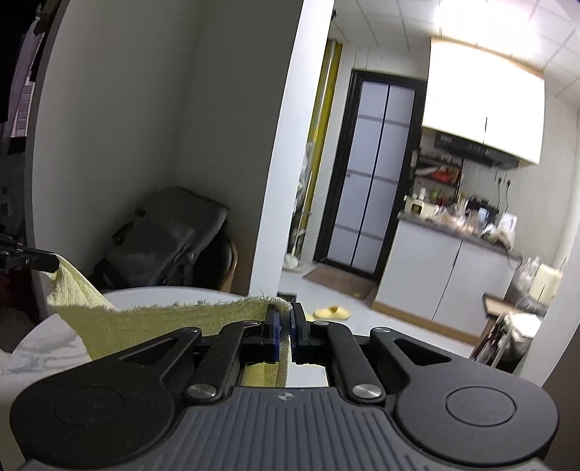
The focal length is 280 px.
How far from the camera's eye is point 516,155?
4.816 feet

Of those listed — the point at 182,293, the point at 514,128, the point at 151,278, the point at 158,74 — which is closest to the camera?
the point at 182,293

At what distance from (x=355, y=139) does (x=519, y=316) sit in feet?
6.738

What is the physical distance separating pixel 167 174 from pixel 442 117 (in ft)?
6.055

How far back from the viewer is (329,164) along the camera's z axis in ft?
8.505

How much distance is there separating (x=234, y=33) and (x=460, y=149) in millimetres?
1737

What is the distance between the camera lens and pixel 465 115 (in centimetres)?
160.7

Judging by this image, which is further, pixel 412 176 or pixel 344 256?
pixel 344 256

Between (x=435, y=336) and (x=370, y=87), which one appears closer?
(x=435, y=336)

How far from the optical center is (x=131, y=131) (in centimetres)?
86.8

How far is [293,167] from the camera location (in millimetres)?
1064

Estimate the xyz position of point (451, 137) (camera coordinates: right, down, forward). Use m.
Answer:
(1.184, -0.731, 1.725)

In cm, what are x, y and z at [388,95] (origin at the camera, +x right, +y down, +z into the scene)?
(91.2, -129.9, 224.3)

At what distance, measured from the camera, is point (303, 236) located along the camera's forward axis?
279.7 centimetres

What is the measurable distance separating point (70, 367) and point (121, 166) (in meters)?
0.814

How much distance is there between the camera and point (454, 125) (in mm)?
1666

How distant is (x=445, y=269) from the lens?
5.831ft

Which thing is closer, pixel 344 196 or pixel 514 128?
pixel 514 128

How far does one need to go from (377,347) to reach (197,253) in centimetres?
83.8

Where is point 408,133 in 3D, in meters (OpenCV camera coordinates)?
(1.062, -0.919, 2.233)

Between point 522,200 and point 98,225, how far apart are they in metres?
2.862

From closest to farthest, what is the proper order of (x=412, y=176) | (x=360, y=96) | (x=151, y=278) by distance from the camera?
1. (x=151, y=278)
2. (x=412, y=176)
3. (x=360, y=96)

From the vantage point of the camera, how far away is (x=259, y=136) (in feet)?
2.946
